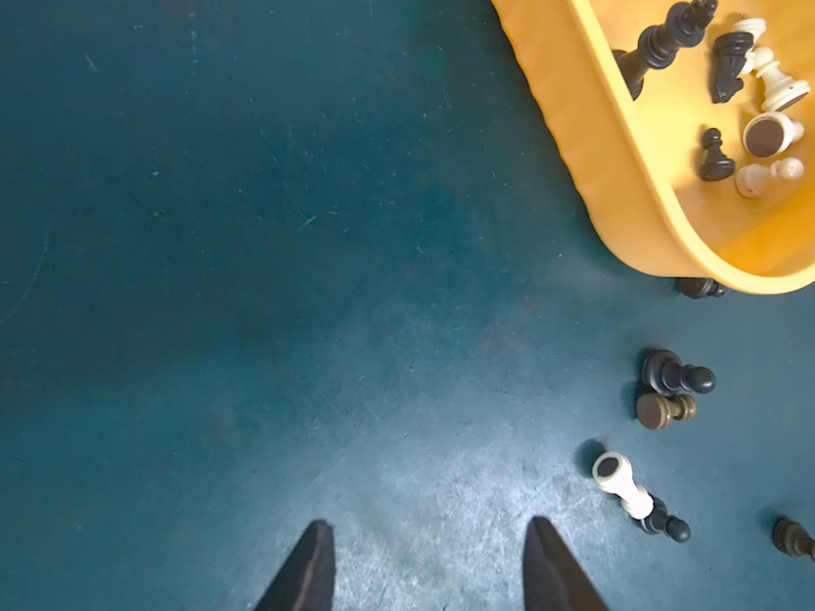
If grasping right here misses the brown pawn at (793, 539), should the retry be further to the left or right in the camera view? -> right
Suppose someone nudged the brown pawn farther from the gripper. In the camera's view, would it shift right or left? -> right
